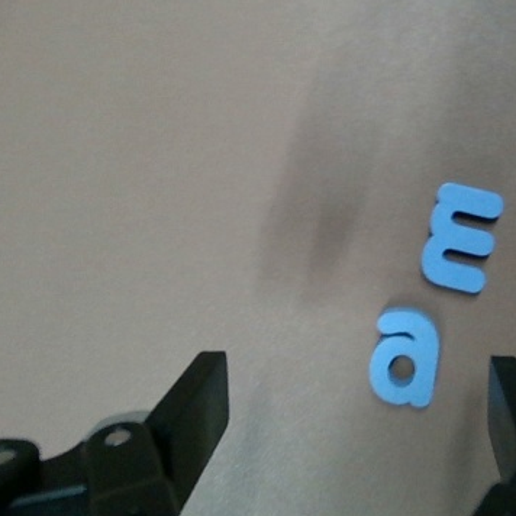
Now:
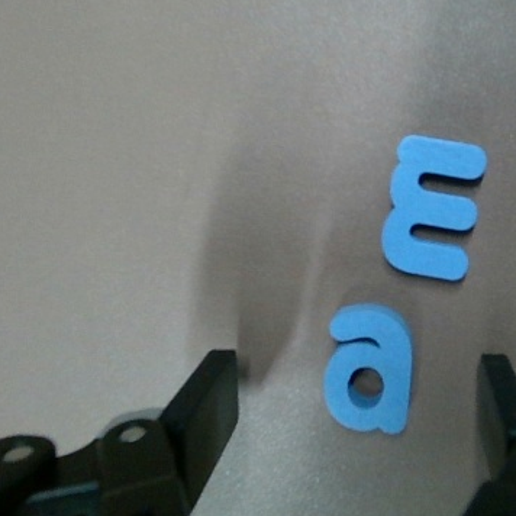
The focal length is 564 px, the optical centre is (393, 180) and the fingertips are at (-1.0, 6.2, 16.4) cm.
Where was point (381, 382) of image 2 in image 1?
[414, 368]
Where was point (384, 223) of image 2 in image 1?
[424, 247]
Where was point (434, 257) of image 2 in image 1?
[459, 274]
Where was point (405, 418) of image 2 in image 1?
[430, 395]
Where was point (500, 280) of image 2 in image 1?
[508, 295]
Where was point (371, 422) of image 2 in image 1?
[404, 398]
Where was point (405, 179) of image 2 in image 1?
[441, 215]
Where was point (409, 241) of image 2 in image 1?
[441, 261]
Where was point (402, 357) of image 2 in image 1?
[431, 348]
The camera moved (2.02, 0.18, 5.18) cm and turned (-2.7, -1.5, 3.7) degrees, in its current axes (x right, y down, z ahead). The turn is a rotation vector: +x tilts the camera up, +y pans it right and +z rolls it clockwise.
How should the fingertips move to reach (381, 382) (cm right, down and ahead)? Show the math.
Match in image 1: (414, 368)
Lens distortion: small
With the camera's turn undone = (414, 368) rotated by (2.7, 1.5, -3.7) degrees = (439, 337)
Parallax in x = 439 - 381 = 58 px
Pixels from centre = 439 - 393 = 46 px
Depth = (focal length × move right - pixels from centre × move ahead) / parallax = (564 × 2.02 - 46 × 5.18) / 58 = (1139.28 - 238.28) / 58 = 901 / 58 = 15.5 cm
Right of the camera = (x - centre x) × depth / focal length = (381 - 393) × 15.5 / 564 = -0.3 cm
Down from the camera = (y - centre y) × depth / focal length = (382 - 180) × 15.5 / 564 = 5.6 cm
From the fingertips = (right, down, depth) - fingertips = (-0.3, 5.6, 15.5) - (-1.0, 6.2, 16.4) = (0.7, -0.6, -0.9) cm
Would closing now pinch that exact spot? yes
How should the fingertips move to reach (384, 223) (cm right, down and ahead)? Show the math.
Match in image 1: (424, 247)
Lens distortion: small
With the camera's turn undone = (424, 247) rotated by (2.7, 1.5, -3.7) degrees = (442, 218)
Parallax in x = 442 - 384 = 58 px
Pixels from centre = 442 - 393 = 49 px
Depth = (focal length × move right - pixels from centre × move ahead) / parallax = (564 × 2.02 - 49 × 5.18) / 58 = (1139.28 - 253.82) / 58 = 885.46 / 58 = 15.3 cm
Right of the camera = (x - centre x) × depth / focal length = (384 - 393) × 15.3 / 564 = -0.2 cm
Down from the camera = (y - centre y) × depth / focal length = (223 - 180) × 15.3 / 564 = 1.2 cm
From the fingertips = (right, down, depth) - fingertips = (-0.2, 1.2, 15.3) - (-1.0, 6.2, 16.4) = (0.8, -5.0, -1.1) cm
Would closing now pinch that exact spot? no
